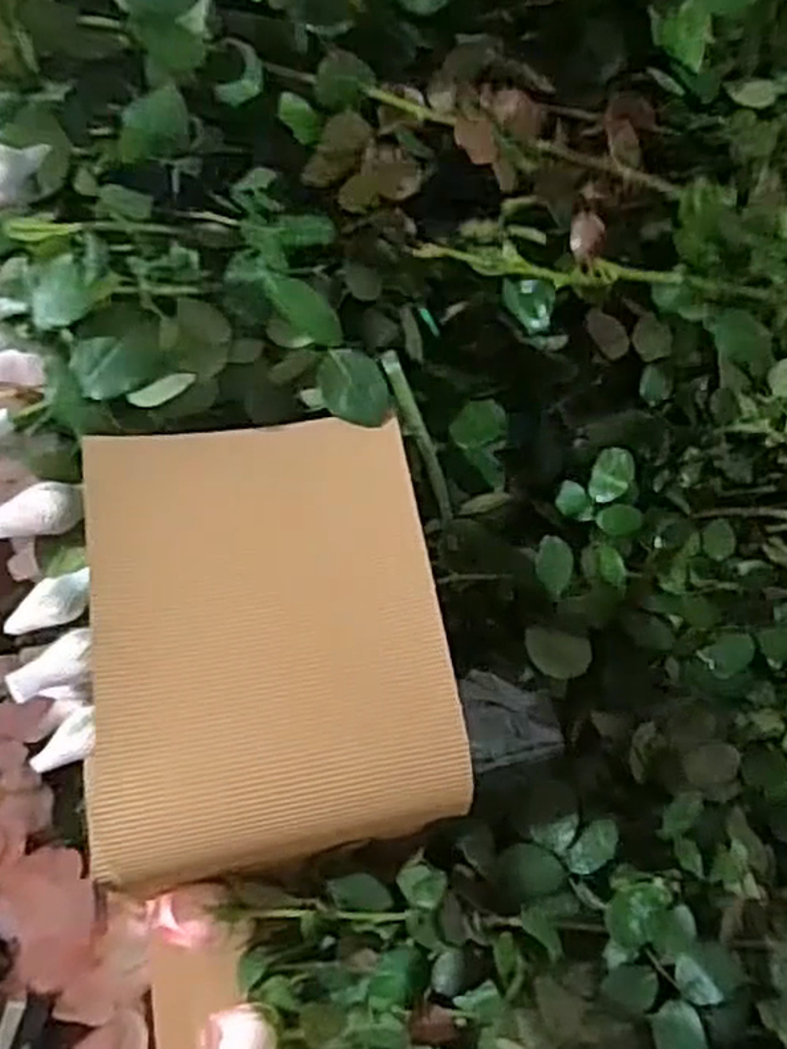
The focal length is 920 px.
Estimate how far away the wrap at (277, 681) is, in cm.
58.5
